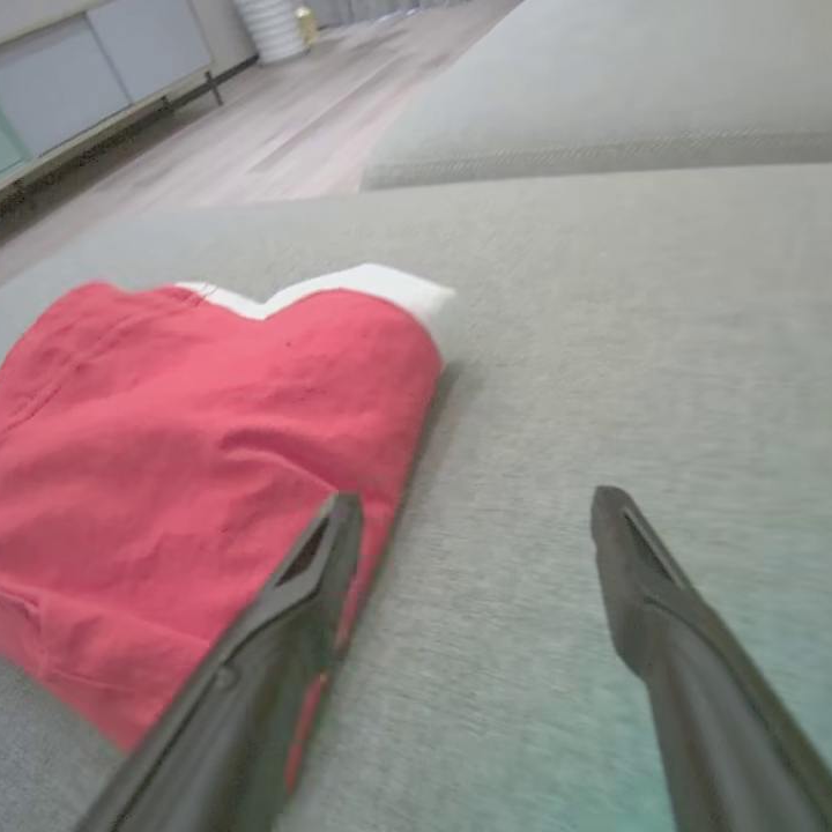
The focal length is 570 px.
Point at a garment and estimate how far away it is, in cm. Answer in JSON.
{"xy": [187, 408], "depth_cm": 16.7}
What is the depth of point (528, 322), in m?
0.234
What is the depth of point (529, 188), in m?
0.344
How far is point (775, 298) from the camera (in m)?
0.212
